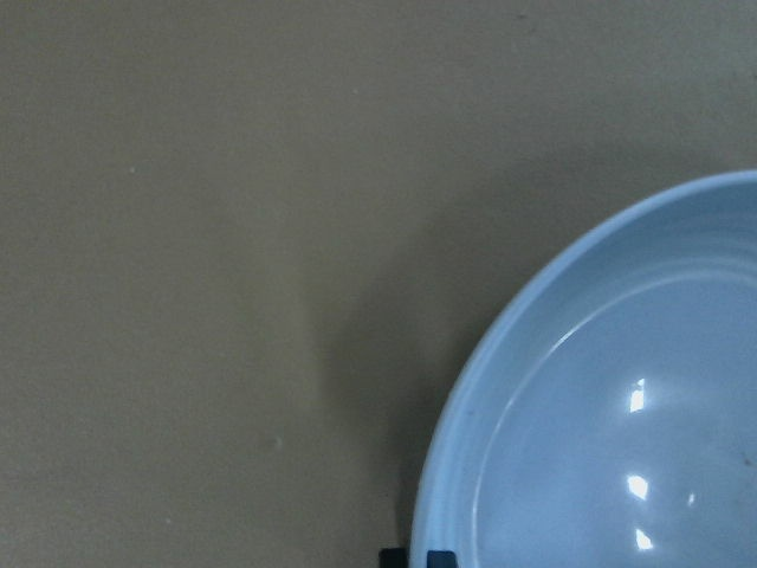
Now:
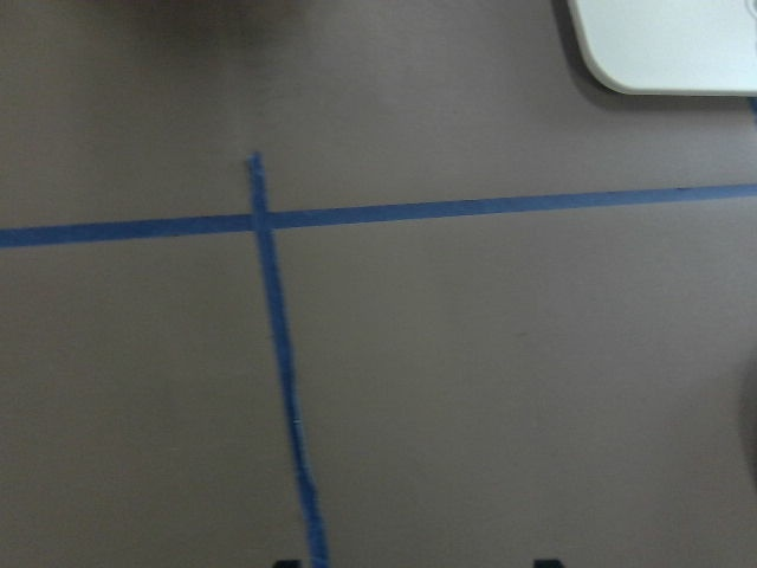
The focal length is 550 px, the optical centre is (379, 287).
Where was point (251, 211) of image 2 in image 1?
out of view
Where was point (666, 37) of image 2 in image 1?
out of view
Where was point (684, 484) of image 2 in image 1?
out of view
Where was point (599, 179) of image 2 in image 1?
out of view
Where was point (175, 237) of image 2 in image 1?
out of view
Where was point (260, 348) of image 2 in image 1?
out of view
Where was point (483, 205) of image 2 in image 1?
out of view
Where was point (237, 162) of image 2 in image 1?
out of view
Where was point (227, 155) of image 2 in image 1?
out of view
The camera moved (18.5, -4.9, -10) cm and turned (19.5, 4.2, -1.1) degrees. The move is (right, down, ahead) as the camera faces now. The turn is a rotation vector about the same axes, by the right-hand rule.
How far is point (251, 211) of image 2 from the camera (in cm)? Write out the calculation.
Same point in image 1: out of view, so can't triangulate
Estimated depth: about 30.9 cm
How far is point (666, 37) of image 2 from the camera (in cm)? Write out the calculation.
Same point in image 1: out of view, so can't triangulate
Estimated depth: about 42.0 cm
